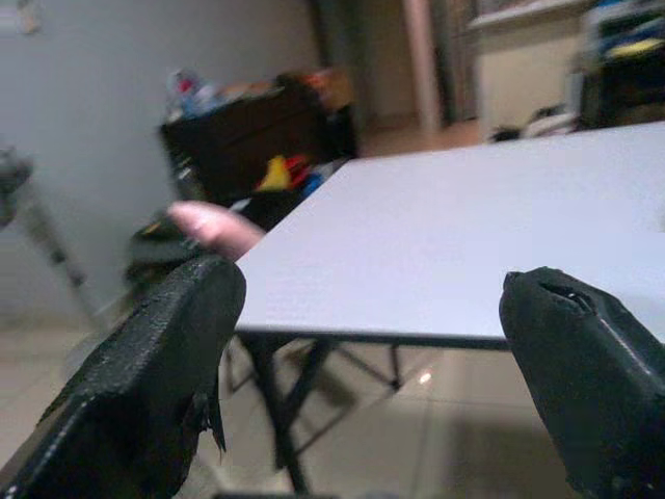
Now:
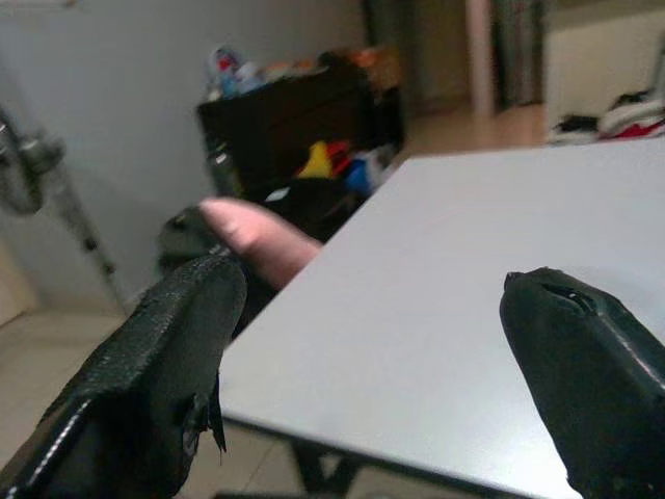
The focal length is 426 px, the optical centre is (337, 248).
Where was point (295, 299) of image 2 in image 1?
[260, 265]
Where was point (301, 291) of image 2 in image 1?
[265, 260]
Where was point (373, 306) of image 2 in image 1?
[321, 263]
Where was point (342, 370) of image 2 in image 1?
[297, 303]
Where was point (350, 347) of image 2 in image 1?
[303, 290]
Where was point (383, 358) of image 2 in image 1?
[327, 293]
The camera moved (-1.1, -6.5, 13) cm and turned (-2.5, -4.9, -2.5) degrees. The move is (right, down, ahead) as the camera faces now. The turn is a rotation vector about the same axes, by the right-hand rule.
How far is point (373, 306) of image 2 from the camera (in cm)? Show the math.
In image 1: (321, 263)
Lens distortion: small
Without the rotation = (321, 263) rotated by (2.5, 4.9, 2.5) degrees = (357, 244)
Disparity in y = 244 - 306 = -62 px
Pixels from centre = 244 - 248 = -4 px
Depth = (focal length * move down - pixels from centre * move ahead) / disparity = (426 * (-6.5) - (-4) * 13) / (-62) = (-2769 - (-52)) / (-62) = -2717 / (-62) = 43.8 cm
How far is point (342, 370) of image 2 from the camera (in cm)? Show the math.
In image 1: (297, 303)
Lens distortion: small
Without the rotation = (297, 303) rotated by (2.5, 4.9, 2.5) degrees = (332, 283)
Disparity in y = 283 - 370 = -87 px
Pixels from centre = 283 - 248 = 35 px
Depth = (focal length * move down - pixels from centre * move ahead) / disparity = (426 * (-6.5) - 35 * 13) / (-87) = (-2769 - 455) / (-87) = -3224 / (-87) = 37.1 cm
